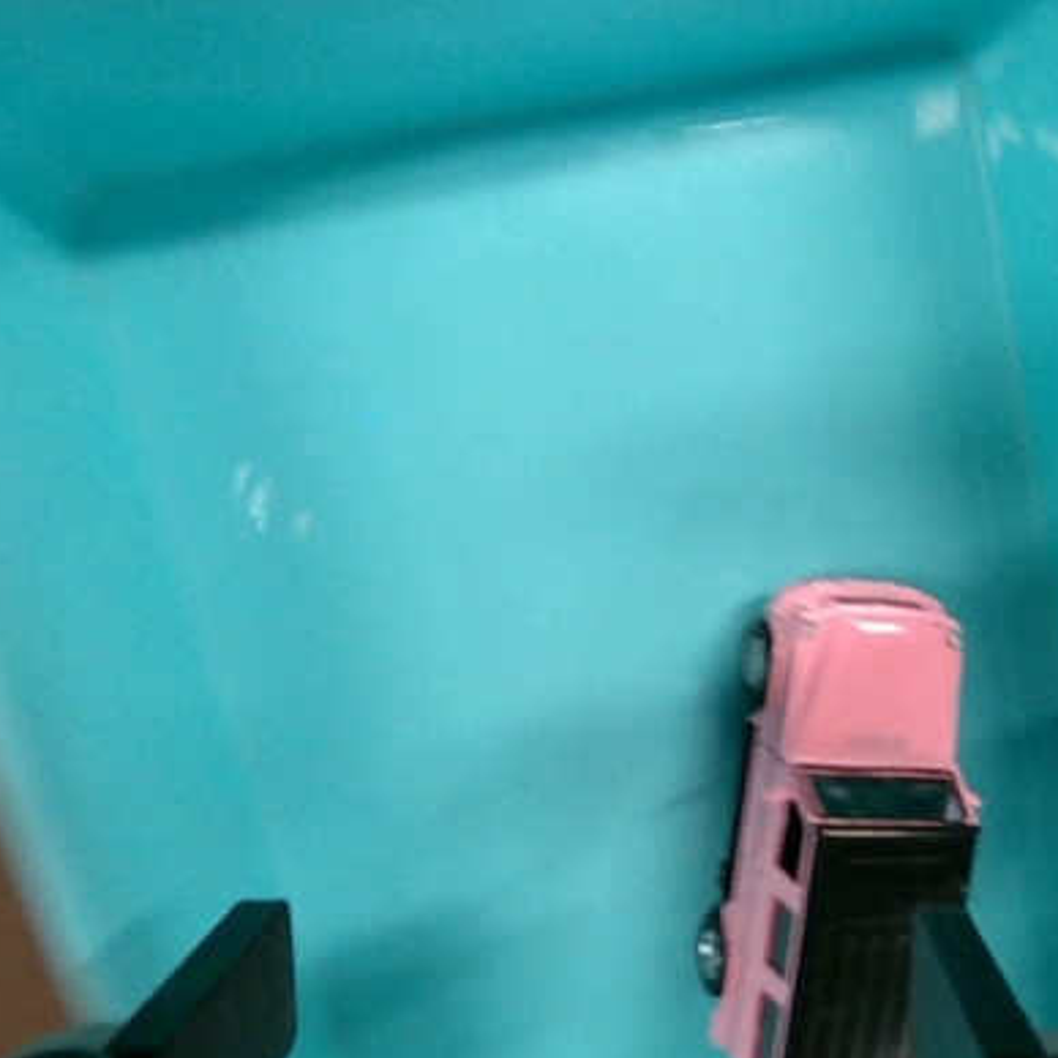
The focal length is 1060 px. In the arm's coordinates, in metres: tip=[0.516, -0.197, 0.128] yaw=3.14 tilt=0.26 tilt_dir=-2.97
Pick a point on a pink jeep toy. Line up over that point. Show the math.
Pink jeep toy: pixel (854, 819)
Spot straight below the gripper: (541, 780)
Error right in the image ≈ 0.058 m
Error up in the image ≈ -0.001 m
Image right, in the arm's axes = (cos(yaw), sin(yaw)) = (cos(3.14), sin(3.14)) = (-1.000, 0.002)
Image up, in the arm's axes = (-sin(yaw), cos(yaw)) = (-0.002, -1.000)
Move = error right × image right + error up × image up = 0.058 × (-1.000, 0.002) + (-0.001) × (-0.002, -1.000) = (-0.058, 0.001) m
New position = tip + move = (0.516, -0.197) + (-0.058, 0.001) = (0.458, -0.196) m
Length of the move = √((-0.058)² + 0.001²) = 0.058 m
Lined up to begin with (within 0.02 m)? 0.058 ≥ 0.02, so no
